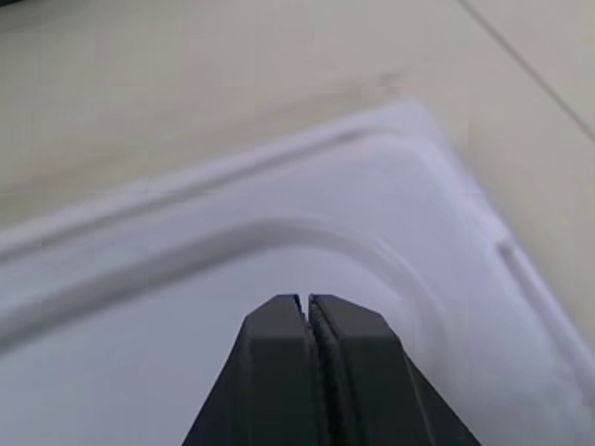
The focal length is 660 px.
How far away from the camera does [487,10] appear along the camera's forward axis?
0.740 ft

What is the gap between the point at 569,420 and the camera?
0.14 m

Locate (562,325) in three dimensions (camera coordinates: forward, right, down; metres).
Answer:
(0.154, 0.060, 0.024)

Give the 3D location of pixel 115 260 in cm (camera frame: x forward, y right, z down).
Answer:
(13.1, -3.7, 0.8)

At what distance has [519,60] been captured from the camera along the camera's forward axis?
215 mm

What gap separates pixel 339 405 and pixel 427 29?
171mm

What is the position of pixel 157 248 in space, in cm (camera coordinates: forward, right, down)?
(13.4, -2.9, 0.5)

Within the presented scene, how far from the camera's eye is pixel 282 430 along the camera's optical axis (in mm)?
63

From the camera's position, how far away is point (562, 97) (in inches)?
8.25

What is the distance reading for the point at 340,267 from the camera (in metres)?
0.14

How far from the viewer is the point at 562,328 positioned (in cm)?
15.3

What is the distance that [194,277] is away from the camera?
0.13 m

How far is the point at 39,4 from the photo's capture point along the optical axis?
0.625 ft

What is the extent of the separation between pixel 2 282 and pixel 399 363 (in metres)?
0.09
